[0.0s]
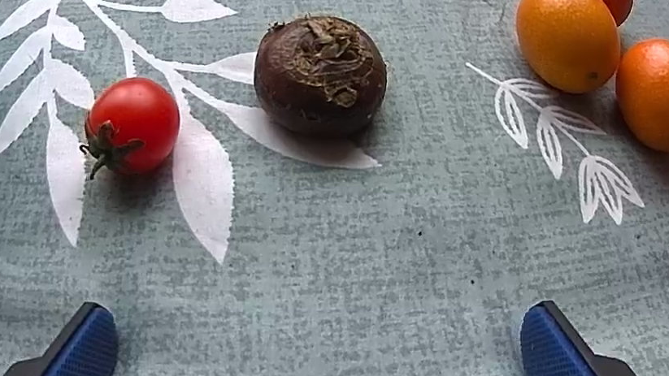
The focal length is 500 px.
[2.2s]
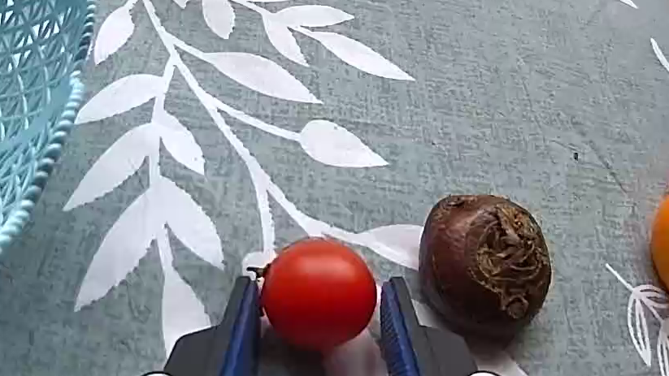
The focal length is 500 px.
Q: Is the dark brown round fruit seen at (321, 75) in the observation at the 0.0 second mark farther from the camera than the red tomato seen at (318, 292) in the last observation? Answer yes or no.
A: Yes
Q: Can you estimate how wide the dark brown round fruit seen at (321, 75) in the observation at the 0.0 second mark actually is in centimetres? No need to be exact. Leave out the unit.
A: 4
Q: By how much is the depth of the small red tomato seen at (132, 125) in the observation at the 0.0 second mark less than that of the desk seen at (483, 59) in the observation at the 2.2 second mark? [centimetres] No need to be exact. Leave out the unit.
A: 9
